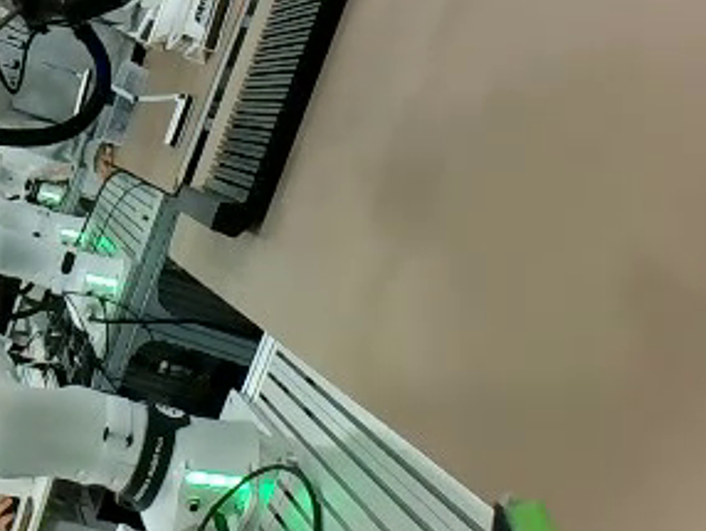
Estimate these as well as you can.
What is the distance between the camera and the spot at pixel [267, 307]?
The spot at pixel [267, 307] lies at roughly 80.0 cm from the camera.
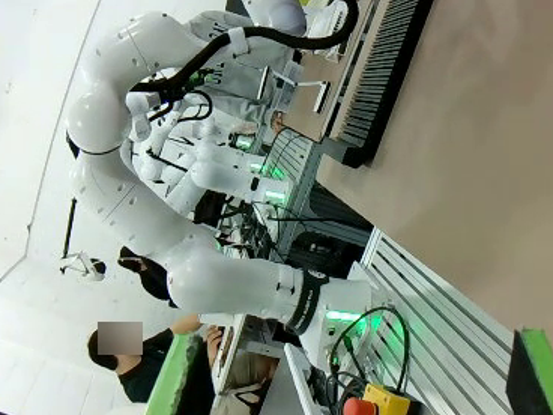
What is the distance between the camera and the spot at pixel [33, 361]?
The spot at pixel [33, 361] lies at roughly 371.8 cm from the camera.
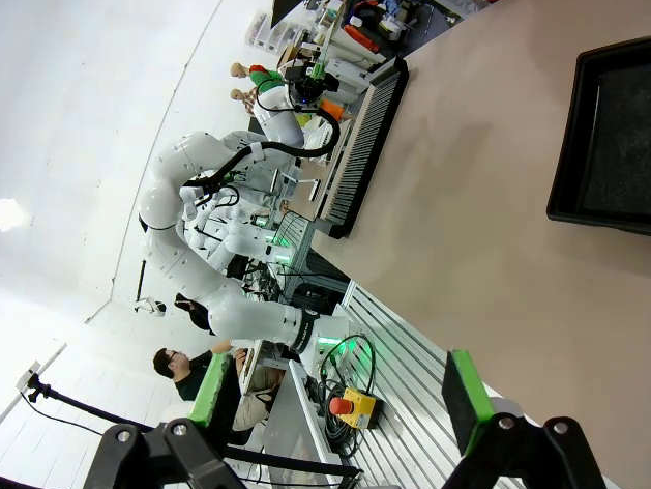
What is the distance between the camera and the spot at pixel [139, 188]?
The spot at pixel [139, 188] lies at roughly 477.1 cm from the camera.
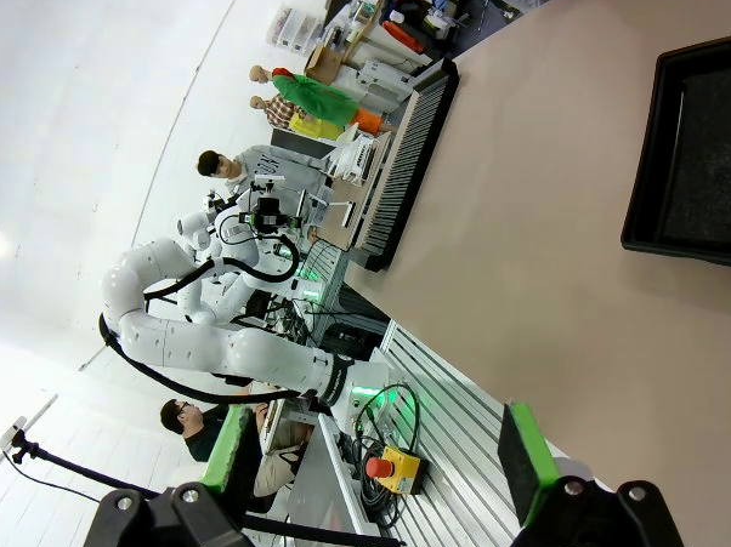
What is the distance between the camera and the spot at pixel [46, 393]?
The spot at pixel [46, 393] lies at roughly 326.7 cm from the camera.
